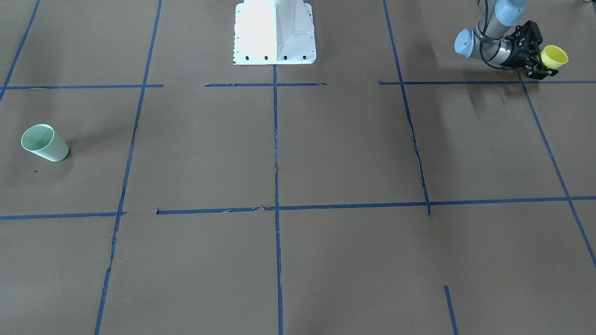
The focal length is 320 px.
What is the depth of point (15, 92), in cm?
93.4
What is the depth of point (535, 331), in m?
0.743
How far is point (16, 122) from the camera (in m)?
0.897
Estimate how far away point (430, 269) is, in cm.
78.6
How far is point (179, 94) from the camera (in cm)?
96.6
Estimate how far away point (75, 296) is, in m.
0.727
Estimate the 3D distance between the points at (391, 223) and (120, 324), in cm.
67.8
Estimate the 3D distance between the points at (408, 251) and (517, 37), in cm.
72.2
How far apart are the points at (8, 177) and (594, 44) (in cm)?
187.2
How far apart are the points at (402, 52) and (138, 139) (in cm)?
86.4
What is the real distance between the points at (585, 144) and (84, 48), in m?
1.566
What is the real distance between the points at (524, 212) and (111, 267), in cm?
105.4
